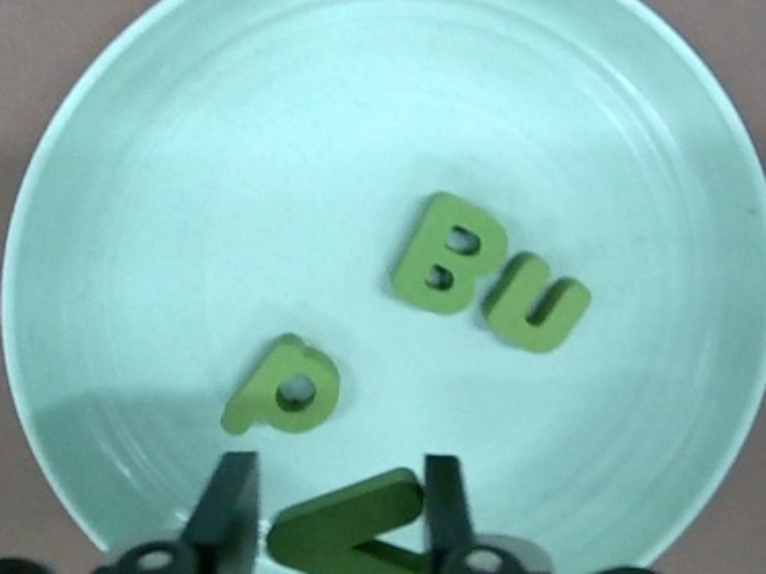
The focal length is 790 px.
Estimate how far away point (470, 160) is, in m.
0.212
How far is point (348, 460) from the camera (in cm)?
23.0
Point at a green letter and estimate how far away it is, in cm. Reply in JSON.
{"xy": [460, 244], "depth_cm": 21.6}
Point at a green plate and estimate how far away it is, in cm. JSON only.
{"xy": [233, 174], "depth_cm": 20.8}
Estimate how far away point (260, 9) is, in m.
0.193
